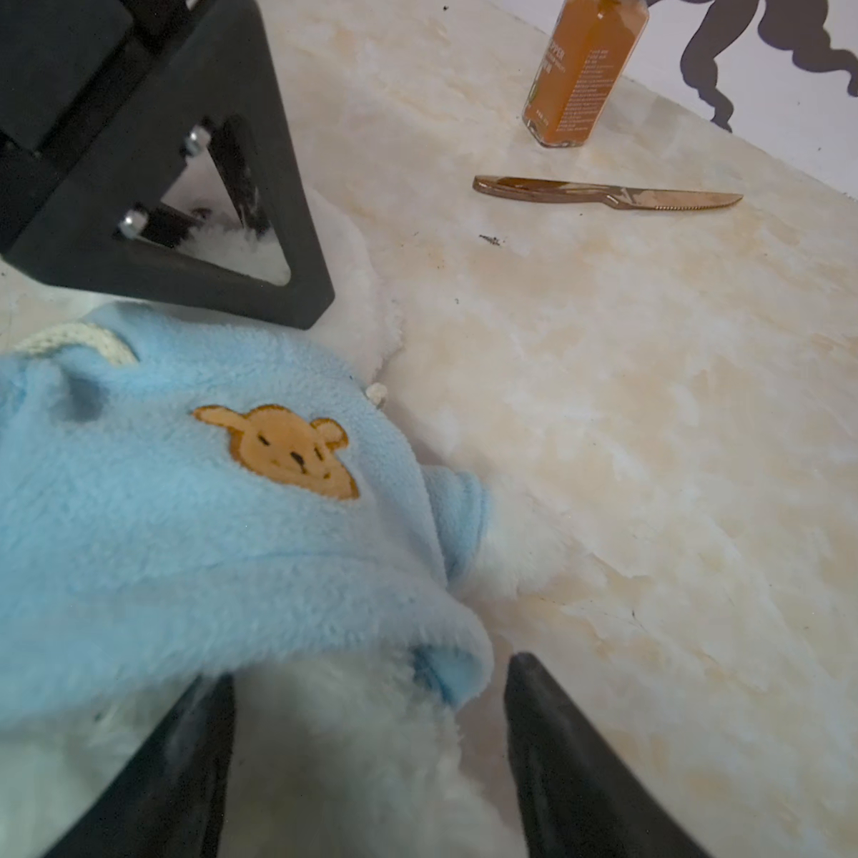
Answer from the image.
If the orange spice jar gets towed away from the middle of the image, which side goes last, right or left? left
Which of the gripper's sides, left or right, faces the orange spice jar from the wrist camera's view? right
